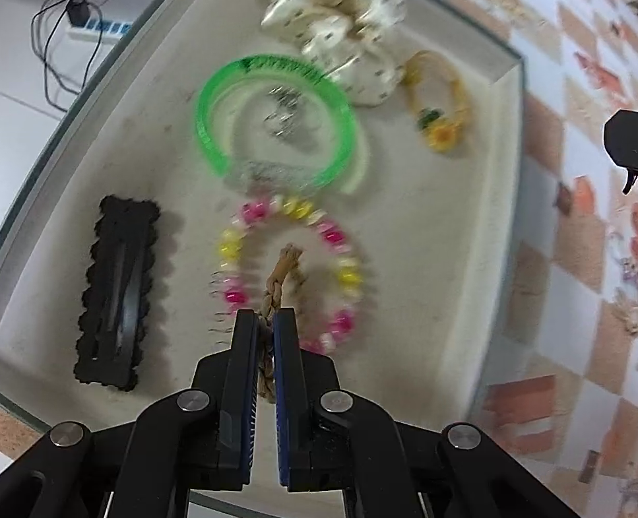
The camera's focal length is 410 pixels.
Distance from the shallow beige tray at (493, 188) to pixel (4, 8)?
1.143 m.
For this image, is the shallow beige tray at (493, 188) less than 0.4 m away from the camera? Answer yes or no.
Yes.
Please tell me the depth of pixel (114, 177) as seen from the camera.
0.167 m.
Tell me whether pixel (355, 410) is closer to the camera than the black hair clip at (117, 293). Answer yes or no.
Yes.
What's the depth of the cream dotted scrunchie at (335, 23) in this frame?
0.185 m.
How far does pixel (269, 72) lie from the point of view of this shot?
0.191 m.
Which is further off, pixel (4, 8) or pixel (360, 169)?
Pixel (4, 8).
From the camera, how far is pixel (514, 440)?
0.215 m.
